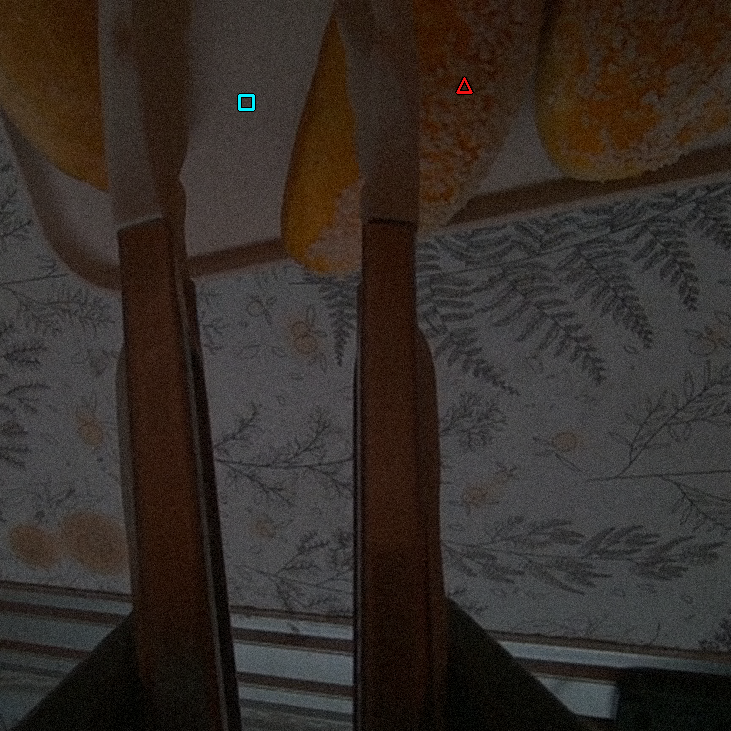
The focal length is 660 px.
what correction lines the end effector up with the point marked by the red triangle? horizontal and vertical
4.2 centimetres right, then 7.1 centimetres up
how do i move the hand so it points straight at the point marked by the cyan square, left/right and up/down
1.4 centimetres left, then 6.5 centimetres up
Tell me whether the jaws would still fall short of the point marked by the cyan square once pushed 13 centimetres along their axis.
yes
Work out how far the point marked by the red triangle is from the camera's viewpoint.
15.7 centimetres
